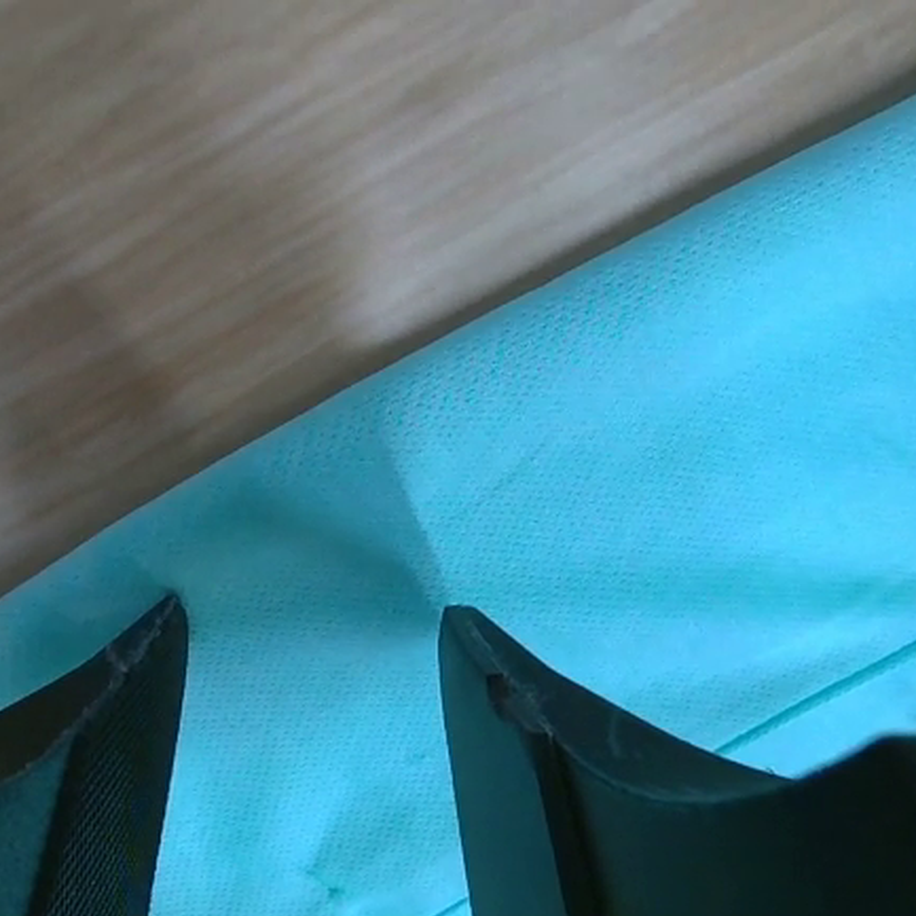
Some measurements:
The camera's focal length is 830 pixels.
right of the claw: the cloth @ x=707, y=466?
Yes.
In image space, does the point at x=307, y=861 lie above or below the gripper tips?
Below.
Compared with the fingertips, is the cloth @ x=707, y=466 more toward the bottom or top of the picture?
Top.
